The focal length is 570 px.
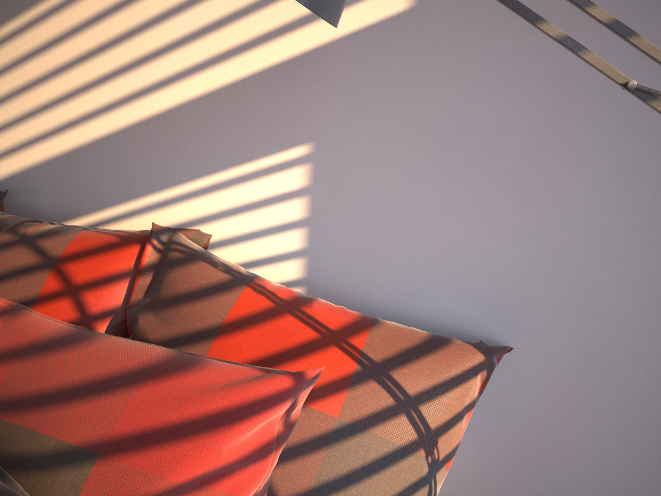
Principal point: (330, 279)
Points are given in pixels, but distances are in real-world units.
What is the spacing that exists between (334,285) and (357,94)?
41 centimetres

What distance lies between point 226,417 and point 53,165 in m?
1.10

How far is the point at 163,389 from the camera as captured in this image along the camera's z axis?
0.83m

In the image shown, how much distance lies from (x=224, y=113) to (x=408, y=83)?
1.41ft

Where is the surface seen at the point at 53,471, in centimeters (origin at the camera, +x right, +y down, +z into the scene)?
(-38, 27, 79)

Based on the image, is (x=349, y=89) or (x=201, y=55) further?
(x=201, y=55)

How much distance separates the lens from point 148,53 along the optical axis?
1.34m

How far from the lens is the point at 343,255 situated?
4.15 feet

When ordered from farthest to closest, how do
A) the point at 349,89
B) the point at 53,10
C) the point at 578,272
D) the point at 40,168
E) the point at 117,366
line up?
the point at 40,168
the point at 53,10
the point at 349,89
the point at 578,272
the point at 117,366

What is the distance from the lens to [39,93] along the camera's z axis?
151 cm

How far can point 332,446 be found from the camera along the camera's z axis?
0.94 metres

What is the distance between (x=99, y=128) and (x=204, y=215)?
0.37 meters

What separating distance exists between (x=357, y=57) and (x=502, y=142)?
33cm

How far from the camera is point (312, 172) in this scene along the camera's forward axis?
1.24 m

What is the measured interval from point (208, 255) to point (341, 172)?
330 millimetres

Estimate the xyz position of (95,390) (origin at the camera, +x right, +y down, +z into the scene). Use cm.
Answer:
(-35, 17, 86)

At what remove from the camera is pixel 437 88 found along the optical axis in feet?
3.58

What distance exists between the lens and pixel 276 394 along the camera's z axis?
2.60ft

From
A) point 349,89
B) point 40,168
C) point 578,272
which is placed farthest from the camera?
point 40,168

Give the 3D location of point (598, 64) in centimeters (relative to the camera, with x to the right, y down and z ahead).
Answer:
(27, -22, 58)

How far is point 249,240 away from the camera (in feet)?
4.45

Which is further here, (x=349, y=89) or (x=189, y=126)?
(x=189, y=126)

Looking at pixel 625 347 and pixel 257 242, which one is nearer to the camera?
pixel 625 347
